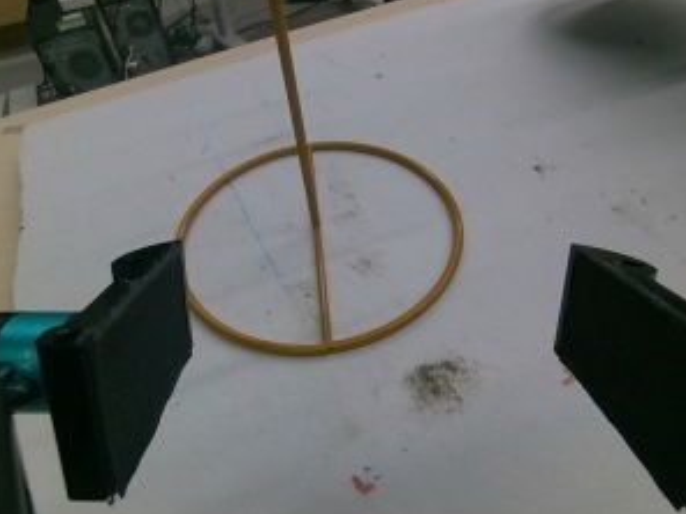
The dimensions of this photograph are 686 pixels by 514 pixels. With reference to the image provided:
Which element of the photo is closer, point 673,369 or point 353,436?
point 673,369

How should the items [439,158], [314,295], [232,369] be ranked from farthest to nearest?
[439,158]
[314,295]
[232,369]

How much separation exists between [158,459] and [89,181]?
0.214 m

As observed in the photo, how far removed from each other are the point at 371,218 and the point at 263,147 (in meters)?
0.108

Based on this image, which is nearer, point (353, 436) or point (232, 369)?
point (353, 436)

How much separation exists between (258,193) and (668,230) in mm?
229

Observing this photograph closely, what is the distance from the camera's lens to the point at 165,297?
8.8 centimetres

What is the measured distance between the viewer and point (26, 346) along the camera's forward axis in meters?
0.074

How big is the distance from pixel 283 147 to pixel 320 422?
201mm

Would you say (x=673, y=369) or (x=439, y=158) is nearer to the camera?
(x=673, y=369)

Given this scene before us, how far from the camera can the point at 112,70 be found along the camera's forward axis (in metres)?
1.368

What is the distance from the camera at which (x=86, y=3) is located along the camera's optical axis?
4.402 feet

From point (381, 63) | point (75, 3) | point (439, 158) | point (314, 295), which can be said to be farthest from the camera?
point (75, 3)

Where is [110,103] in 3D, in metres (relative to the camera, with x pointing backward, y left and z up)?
(-0.408, 0.194, 0.128)

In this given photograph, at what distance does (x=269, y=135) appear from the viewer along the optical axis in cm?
35.6

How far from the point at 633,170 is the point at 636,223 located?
4.6cm

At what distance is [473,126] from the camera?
0.344m

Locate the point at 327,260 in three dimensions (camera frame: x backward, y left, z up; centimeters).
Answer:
(-27.1, 0.8, -0.2)

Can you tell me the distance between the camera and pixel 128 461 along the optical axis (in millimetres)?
73

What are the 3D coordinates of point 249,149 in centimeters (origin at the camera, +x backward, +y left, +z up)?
(-34.7, 6.6, 7.5)

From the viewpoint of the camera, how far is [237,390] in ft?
0.735

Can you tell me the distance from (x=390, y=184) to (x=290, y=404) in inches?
5.96

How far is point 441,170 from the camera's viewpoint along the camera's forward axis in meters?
0.315
